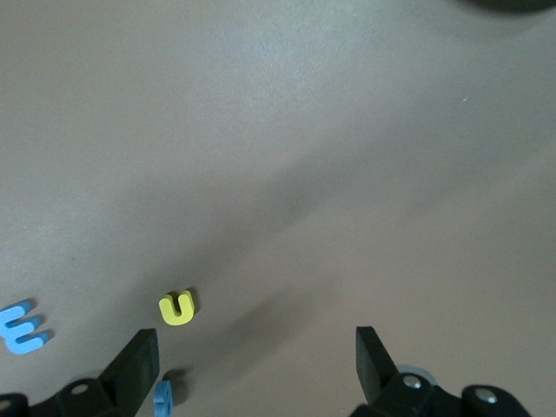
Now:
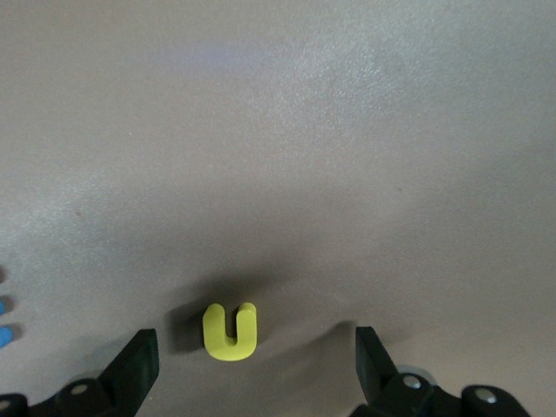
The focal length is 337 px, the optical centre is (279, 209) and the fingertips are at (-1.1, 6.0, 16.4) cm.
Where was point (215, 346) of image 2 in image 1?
[169, 318]
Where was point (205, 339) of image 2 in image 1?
[163, 315]
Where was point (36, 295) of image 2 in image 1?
[59, 309]
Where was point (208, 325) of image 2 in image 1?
[163, 307]
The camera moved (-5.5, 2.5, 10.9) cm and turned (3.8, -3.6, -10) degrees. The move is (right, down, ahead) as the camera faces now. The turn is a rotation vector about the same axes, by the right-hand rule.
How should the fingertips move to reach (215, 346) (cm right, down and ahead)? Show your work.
Same point in image 1: (169, 318)
Lens distortion: small
Without the rotation = (169, 318) rotated by (-3.8, 3.6, 10) degrees = (171, 321)
Parallax in x = 171 − 215 = -44 px
Pixels from centre = 171 − 279 = -108 px
Depth = (focal length × move right − pixels from centre × move ahead) / parallax = (337 × (-5.5) − (-108) × 10.9) / (-44) = (-1853.5 − (-1177.2)) / (-44) = -676.3 / (-44) = 15.4 cm
Right of the camera = (x − centre x) × depth / focal length = (215 − 279) × 15.4 / 337 = -2.9 cm
Down from the camera = (y − centre y) × depth / focal length = (346 − 209) × 15.4 / 337 = 6.3 cm
From the fingertips = (right, down, depth) − fingertips = (-2.9, 6.3, 15.4) − (-1.1, 6.0, 16.4) = (-1.8, 0.3, -1.0) cm
Would closing now pinch that exact spot? yes
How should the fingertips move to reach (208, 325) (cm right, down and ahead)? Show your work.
Same point in image 1: (163, 307)
Lens distortion: small
Without the rotation = (163, 307) rotated by (-3.8, 3.6, 10) degrees = (167, 309)
Parallax in x = 167 − 208 = -41 px
Pixels from centre = 167 − 279 = -112 px
Depth = (focal length × move right − pixels from centre × move ahead) / parallax = (337 × (-5.5) − (-112) × 10.9) / (-41) = (-1853.5 − (-1220.8)) / (-41) = -632.7 / (-41) = 15.4 cm
Right of the camera = (x − centre x) × depth / focal length = (208 − 279) × 15.4 / 337 = -3.2 cm
Down from the camera = (y − centre y) × depth / focal length = (325 − 209) × 15.4 / 337 = 5.3 cm
From the fingertips = (right, down, depth) − fingertips = (-3.2, 5.3, 15.4) − (-1.1, 6.0, 16.4) = (-2.1, -0.7, -1.0) cm
Would closing now pinch that exact spot? maybe
